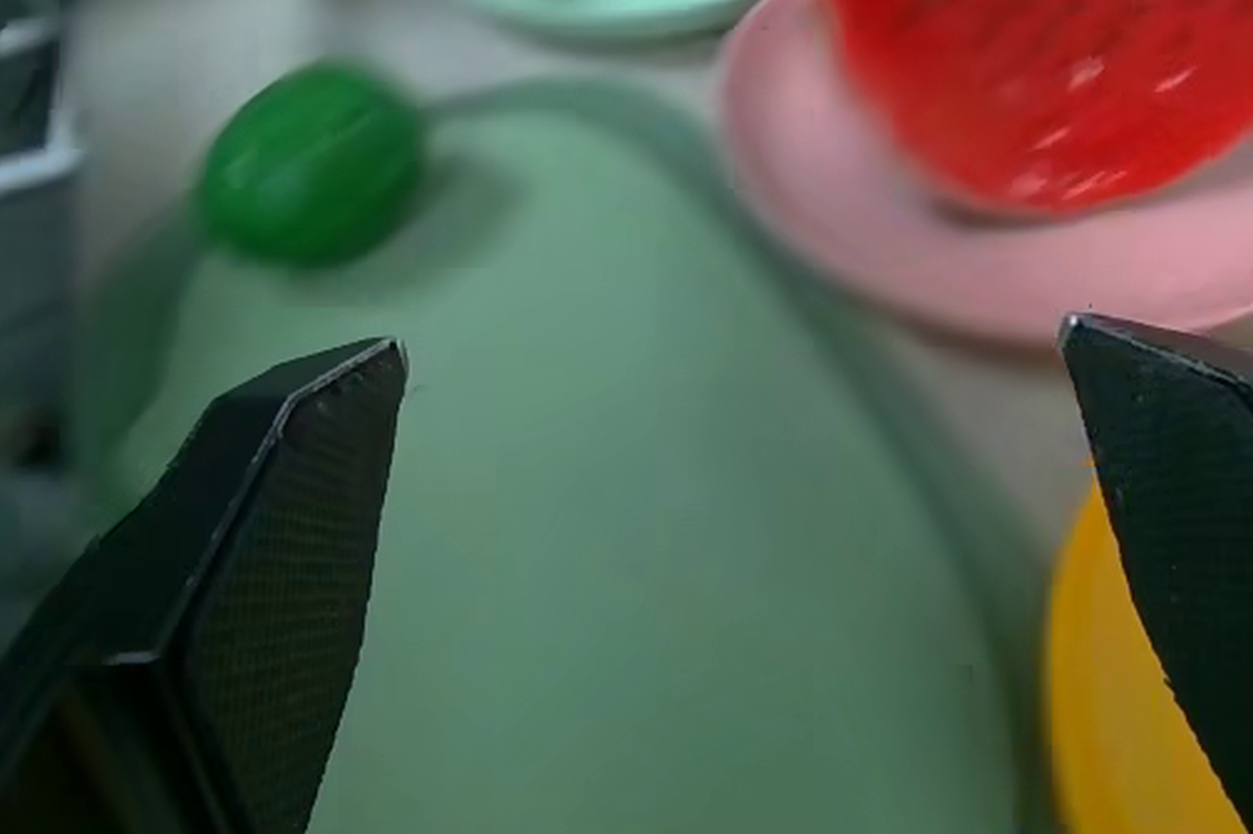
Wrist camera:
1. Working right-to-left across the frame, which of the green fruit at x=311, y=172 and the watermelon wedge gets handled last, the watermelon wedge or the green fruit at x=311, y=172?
the green fruit
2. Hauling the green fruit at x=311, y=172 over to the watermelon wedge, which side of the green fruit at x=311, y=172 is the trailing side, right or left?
left
